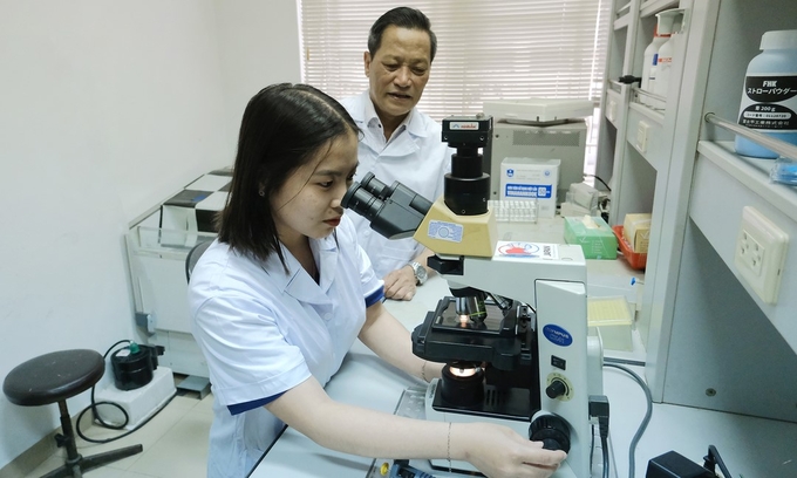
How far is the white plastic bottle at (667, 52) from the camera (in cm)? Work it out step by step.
Endpoints: (670, 9), (659, 109)
Actual size: about 26.4 cm
Apparent size = sqrt((670 - 659)^2 + (109 - 9)^2) = 101 px
Focal length: about 510 px
Depth = focal length * actual size / apparent size = 510 * 26.4 / 101 = 133.3 cm
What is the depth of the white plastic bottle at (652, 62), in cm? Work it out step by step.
Endpoints: (659, 27), (638, 99)
Actual size: about 22.5 cm
Apparent size = sqrt((659 - 638)^2 + (99 - 27)^2) = 75 px
Depth = focal length * actual size / apparent size = 510 * 22.5 / 75 = 153.0 cm
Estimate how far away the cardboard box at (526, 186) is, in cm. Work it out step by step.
Endpoints: (499, 187), (557, 187)
Actual size: about 26.0 cm
Apparent size = 557 - 499 = 58 px
Depth = focal length * actual size / apparent size = 510 * 26.0 / 58 = 228.6 cm
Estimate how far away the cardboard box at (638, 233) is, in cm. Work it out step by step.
Endpoints: (637, 213), (637, 253)
Actual size: about 13.0 cm
Apparent size = 253 - 213 = 40 px
Depth = focal length * actual size / apparent size = 510 * 13.0 / 40 = 165.8 cm
